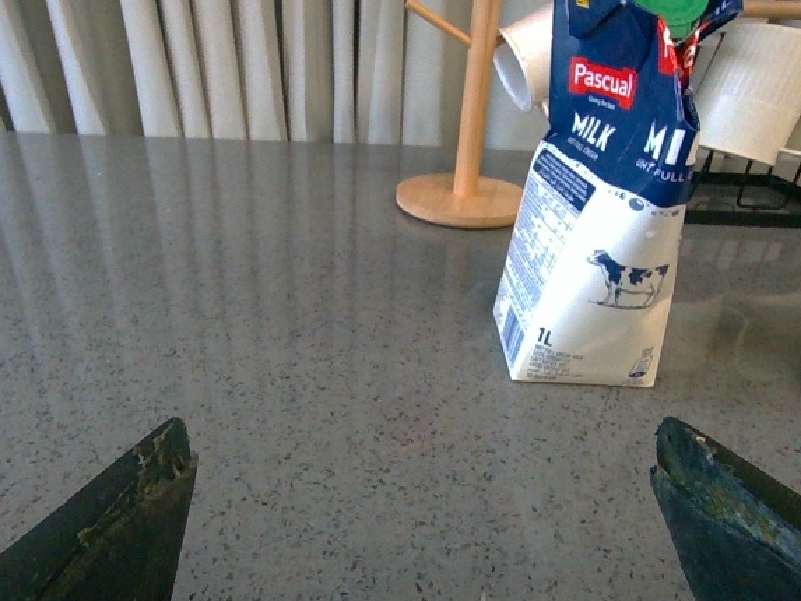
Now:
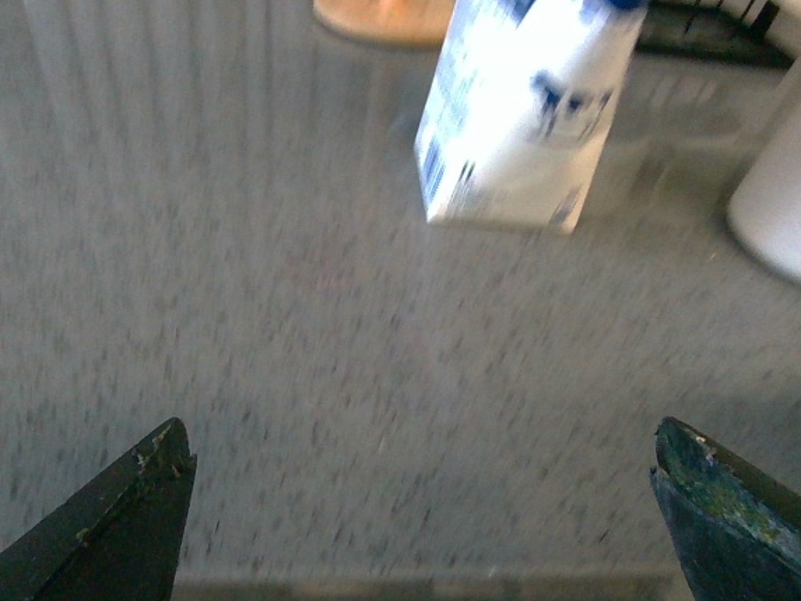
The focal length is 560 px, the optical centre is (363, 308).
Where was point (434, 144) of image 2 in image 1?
[511, 313]
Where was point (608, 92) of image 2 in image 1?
[666, 265]
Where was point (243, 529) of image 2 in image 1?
out of view
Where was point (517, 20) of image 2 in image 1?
[577, 211]
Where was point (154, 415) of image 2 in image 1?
[272, 562]
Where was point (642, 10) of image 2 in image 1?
[683, 201]
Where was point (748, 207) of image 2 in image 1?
out of view
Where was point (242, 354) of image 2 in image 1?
[348, 506]
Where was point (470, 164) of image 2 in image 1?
[546, 330]
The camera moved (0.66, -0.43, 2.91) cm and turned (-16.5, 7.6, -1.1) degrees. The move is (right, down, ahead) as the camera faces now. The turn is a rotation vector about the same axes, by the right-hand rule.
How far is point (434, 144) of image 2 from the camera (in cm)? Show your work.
Same point in image 1: (511, 313)
Lens distortion: small
Without the rotation = (511, 313) rotated by (16.5, -7.6, 1.1) degrees = (439, 152)
Parallax in y = 152 - 144 = 8 px, too small to triangulate
Estimated depth ≈ 27.4 cm
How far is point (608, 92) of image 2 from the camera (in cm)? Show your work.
Same point in image 1: (666, 265)
Lens distortion: small
Without the rotation = (666, 265) rotated by (16.5, -7.6, 1.1) degrees = (593, 108)
Parallax in y = 108 - 92 = 16 px
Pixels from centre = 108 - 308 = -200 px
Depth = (focal length · move down - pixels from centre · move ahead) / parallax = (560 · (-0.43) - (-200) · 2.91) / 16 = (-240.8 - (-582)) / 16 = 341.2 / 16 = 21.3 cm
